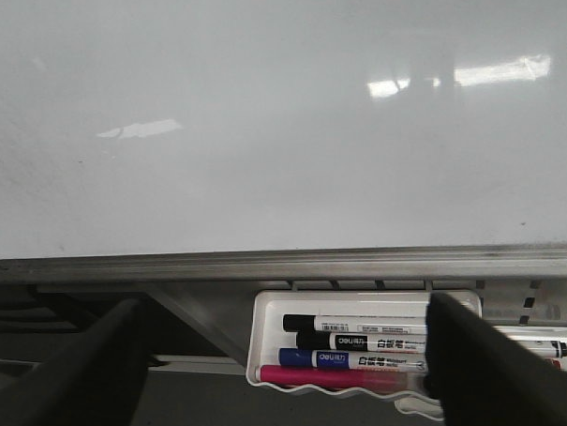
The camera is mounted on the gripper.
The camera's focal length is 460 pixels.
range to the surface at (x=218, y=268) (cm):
31
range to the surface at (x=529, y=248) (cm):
25
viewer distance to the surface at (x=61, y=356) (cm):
9
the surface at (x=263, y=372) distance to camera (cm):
42
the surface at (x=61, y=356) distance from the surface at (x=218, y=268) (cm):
22
